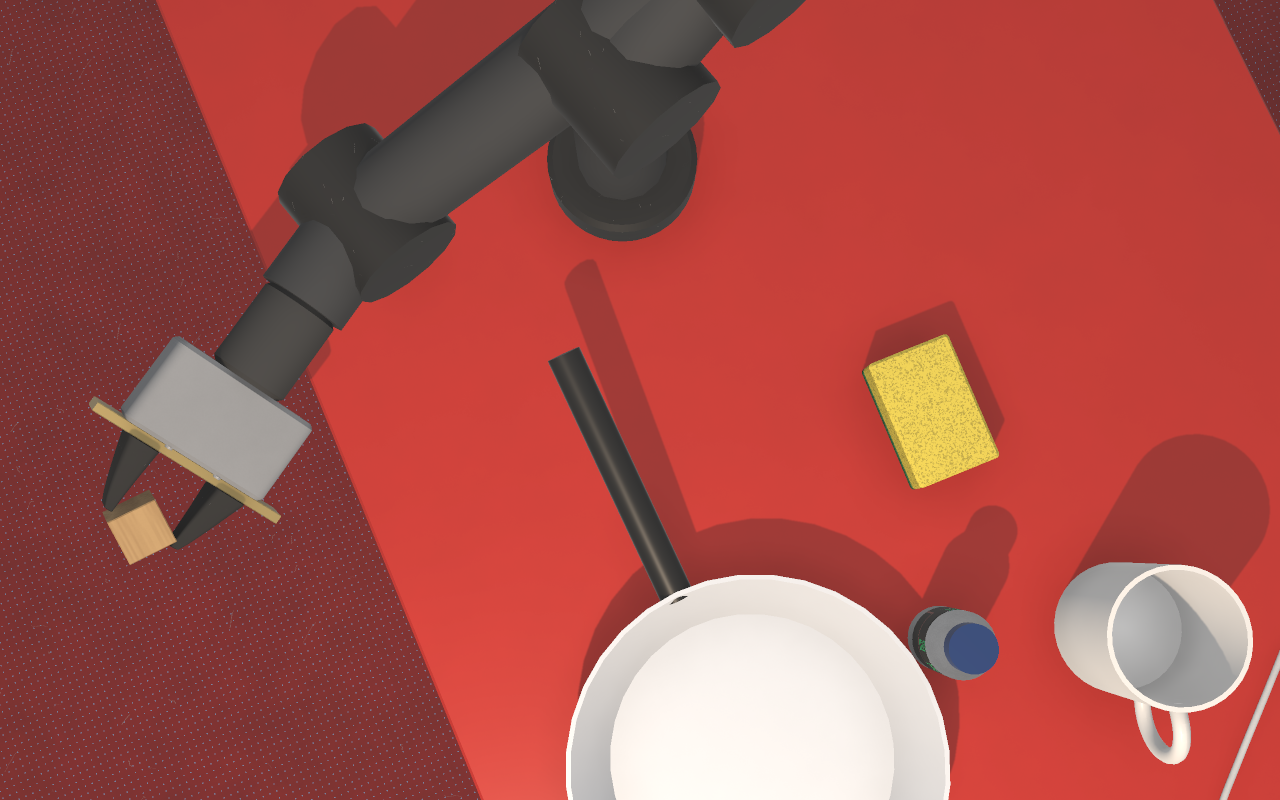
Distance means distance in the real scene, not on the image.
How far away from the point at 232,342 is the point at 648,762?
1.234ft

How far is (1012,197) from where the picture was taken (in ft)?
2.969

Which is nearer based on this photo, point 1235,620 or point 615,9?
point 615,9

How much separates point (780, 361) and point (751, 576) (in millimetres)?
152

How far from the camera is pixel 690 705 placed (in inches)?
34.01

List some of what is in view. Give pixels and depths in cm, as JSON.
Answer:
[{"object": "bottle", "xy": [953, 642], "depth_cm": 78.4}, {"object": "sponge", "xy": [930, 412], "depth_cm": 85.8}]

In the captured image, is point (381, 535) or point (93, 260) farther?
point (93, 260)

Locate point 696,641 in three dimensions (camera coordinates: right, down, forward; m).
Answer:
(0.037, 0.159, 0.868)

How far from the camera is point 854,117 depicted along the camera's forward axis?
911mm

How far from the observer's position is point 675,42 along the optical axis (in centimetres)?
67.2

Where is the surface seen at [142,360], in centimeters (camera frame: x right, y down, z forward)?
(-59.7, -4.7, 158.0)

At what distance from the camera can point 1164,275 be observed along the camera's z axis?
2.950ft

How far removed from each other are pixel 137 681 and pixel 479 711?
0.836 metres

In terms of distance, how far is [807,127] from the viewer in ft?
2.986

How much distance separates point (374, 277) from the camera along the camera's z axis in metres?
0.803

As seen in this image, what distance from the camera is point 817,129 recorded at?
910 millimetres

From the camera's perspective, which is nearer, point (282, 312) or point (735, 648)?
point (282, 312)

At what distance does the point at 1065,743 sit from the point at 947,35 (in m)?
0.487
